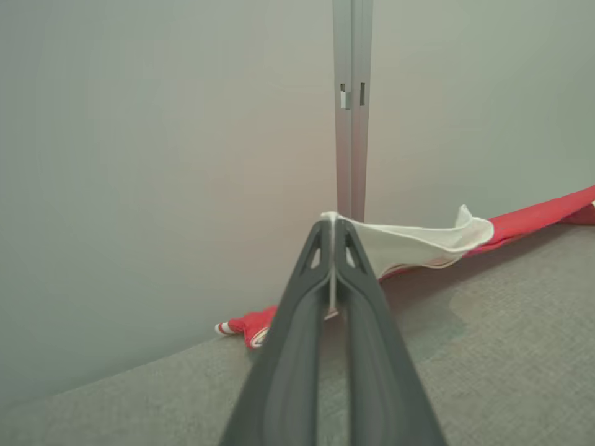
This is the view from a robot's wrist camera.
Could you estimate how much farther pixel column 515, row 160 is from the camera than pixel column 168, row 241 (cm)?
21.9 centimeters.
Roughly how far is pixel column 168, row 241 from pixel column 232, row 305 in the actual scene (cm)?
14.6 centimeters.
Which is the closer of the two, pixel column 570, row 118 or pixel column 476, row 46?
Pixel column 476, row 46.
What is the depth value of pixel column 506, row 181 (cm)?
65.9 centimeters.
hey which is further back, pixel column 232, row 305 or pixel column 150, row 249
Pixel column 232, row 305.
